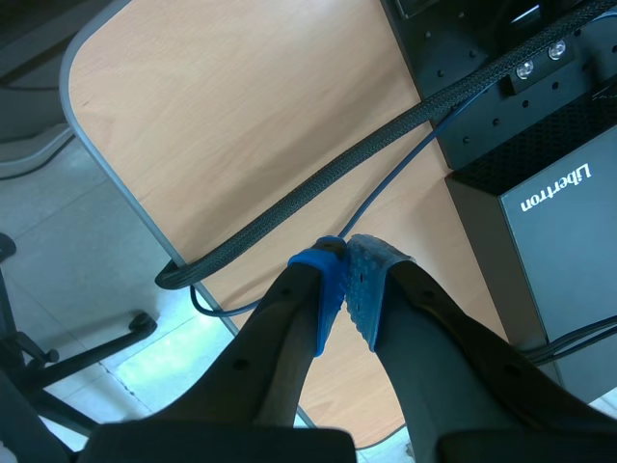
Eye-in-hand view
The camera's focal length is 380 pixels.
Q1. How far away from the viewer does the desk near (241, 116) sit?
A) 138 mm B) 95 mm C) 294 mm D) 202 mm
A1. C

Q2. Can you tell how far the surface at (377, 51) is from the camera?
A) 549 mm B) 296 mm
A2. B

Q3. Give me the range from the camera to the surface at (95, 241).
A) 1044 mm B) 619 mm
A3. A

Q4. Which has the lower depth value, the surface at (424, 283) or the surface at (93, 336)?
A) the surface at (424, 283) B) the surface at (93, 336)
A4. A

Q5. How far back from the lens is the surface at (124, 187)?
A) 300 mm B) 600 mm C) 150 mm D) 1202 mm
A5. A

Q6. Quick one: depth of the surface at (405, 308)?
A) 43 mm B) 91 mm
A6. B

Q7. I want to know how far the surface at (77, 445) is from the camera.
A) 287 mm B) 582 mm C) 1178 mm D) 142 mm
A7. C

